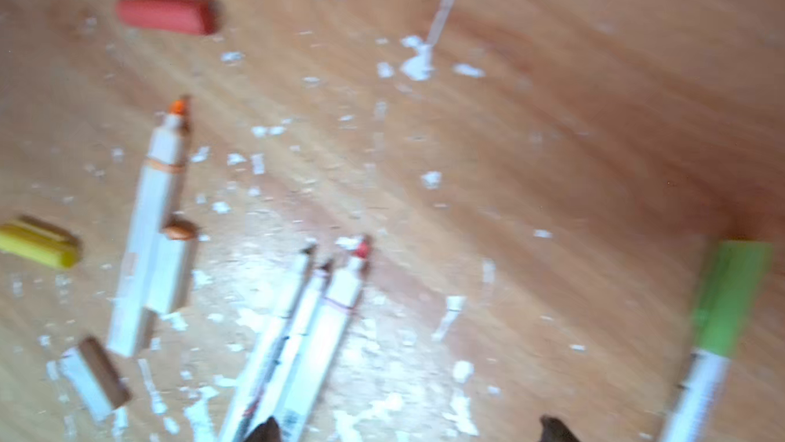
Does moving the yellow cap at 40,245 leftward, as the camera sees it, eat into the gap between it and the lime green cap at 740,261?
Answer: No
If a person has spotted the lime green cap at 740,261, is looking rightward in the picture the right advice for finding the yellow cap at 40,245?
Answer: No
